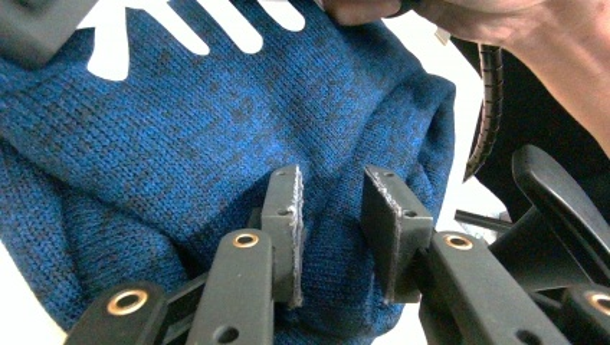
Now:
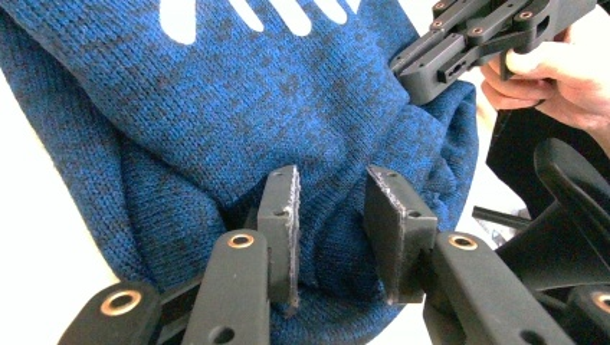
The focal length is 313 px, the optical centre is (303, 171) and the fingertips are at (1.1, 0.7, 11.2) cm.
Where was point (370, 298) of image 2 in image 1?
[339, 334]
